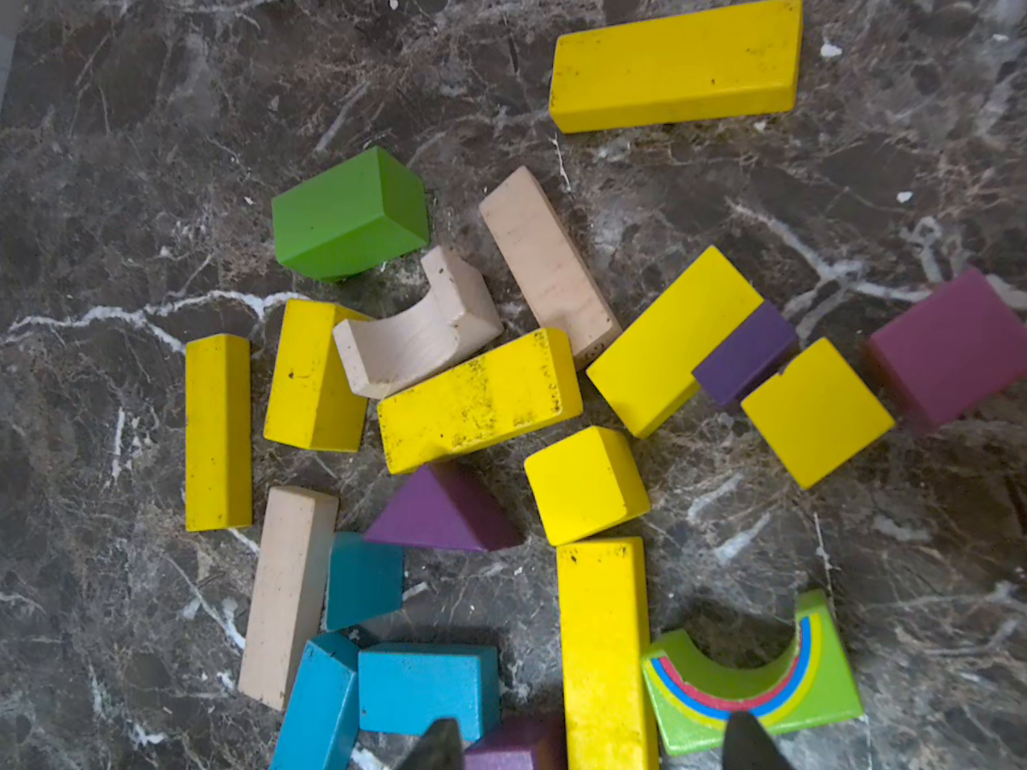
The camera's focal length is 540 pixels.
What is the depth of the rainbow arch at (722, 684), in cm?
15.7
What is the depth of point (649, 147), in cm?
21.1
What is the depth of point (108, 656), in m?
0.308
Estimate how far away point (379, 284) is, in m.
0.255
